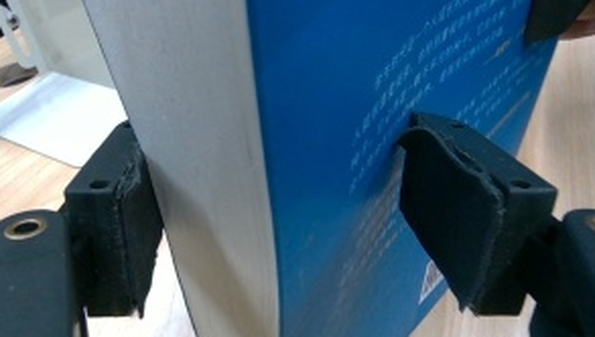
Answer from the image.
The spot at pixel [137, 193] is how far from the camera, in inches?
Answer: 3.1 inches.
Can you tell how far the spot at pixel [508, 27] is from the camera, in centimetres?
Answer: The depth is 13.2 centimetres.
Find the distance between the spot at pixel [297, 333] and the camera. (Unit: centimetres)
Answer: Approximately 8.7 centimetres.
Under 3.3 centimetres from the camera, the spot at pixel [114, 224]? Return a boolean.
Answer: False
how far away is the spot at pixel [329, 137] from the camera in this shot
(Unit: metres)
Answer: Close to 0.070 metres.
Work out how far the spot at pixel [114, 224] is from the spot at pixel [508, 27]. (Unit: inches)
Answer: Close to 4.7 inches.
